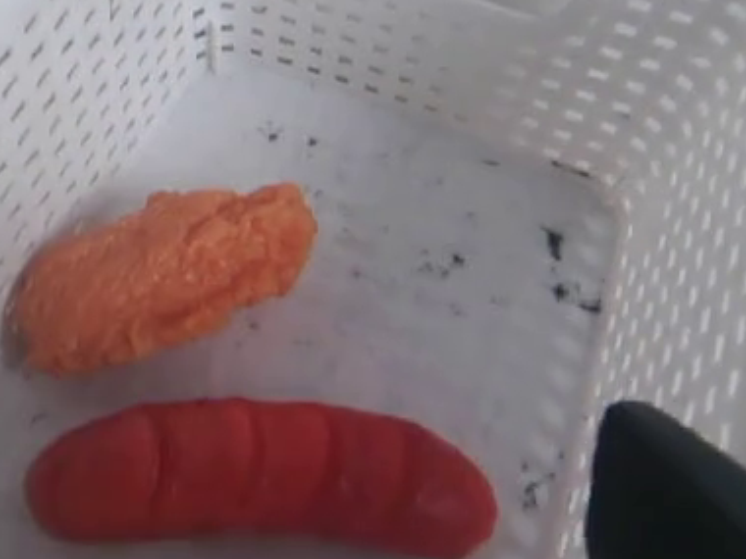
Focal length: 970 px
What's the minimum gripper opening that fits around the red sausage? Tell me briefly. 2.6 centimeters or so.
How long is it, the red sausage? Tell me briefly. It measures roughly 9.3 centimeters.
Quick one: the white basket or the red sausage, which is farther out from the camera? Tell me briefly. The white basket, it's more distant.
